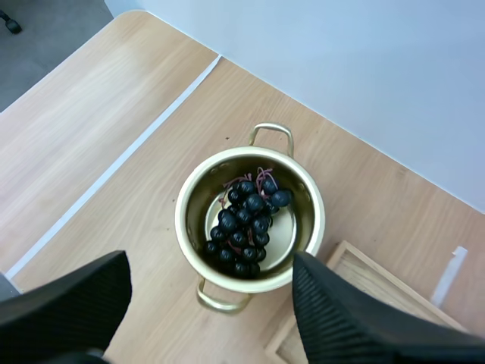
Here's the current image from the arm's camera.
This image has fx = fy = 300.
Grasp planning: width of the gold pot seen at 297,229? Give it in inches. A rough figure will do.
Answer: about 6 in
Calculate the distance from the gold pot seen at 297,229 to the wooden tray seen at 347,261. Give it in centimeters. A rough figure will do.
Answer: about 7 cm
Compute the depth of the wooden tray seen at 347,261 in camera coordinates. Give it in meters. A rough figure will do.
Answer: about 0.36 m
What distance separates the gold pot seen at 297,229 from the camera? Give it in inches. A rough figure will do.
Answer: about 15 in
